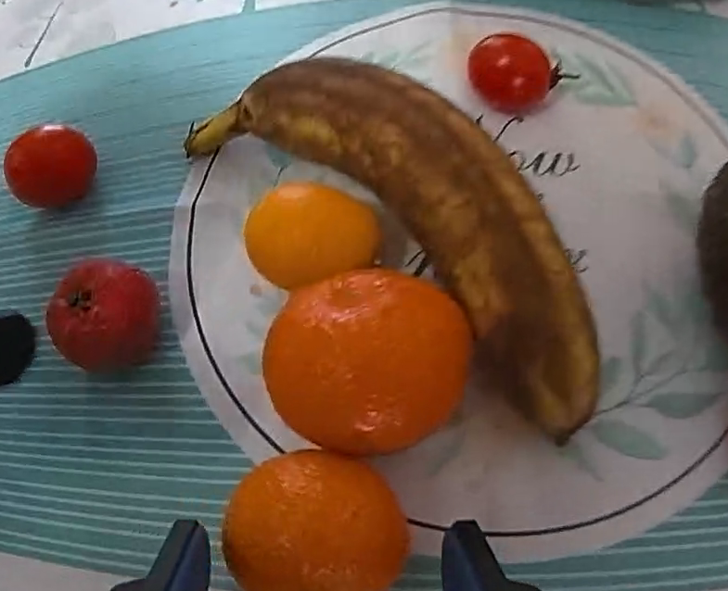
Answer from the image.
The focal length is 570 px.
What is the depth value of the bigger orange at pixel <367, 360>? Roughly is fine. About 12 centimeters.
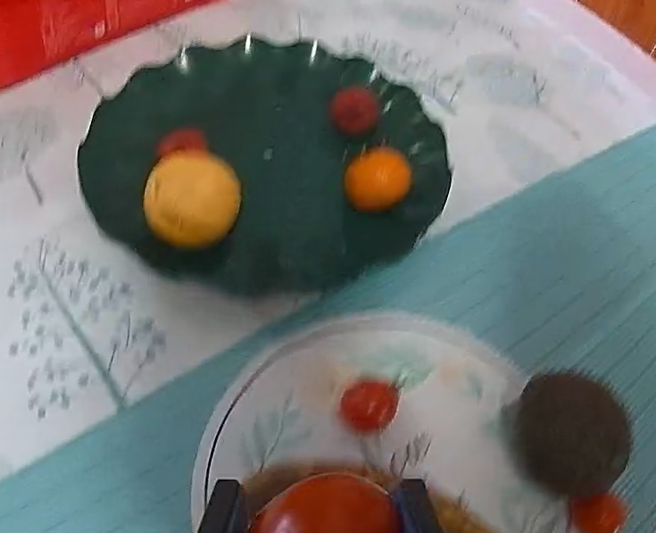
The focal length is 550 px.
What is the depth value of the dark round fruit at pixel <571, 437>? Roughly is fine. About 22 centimeters.
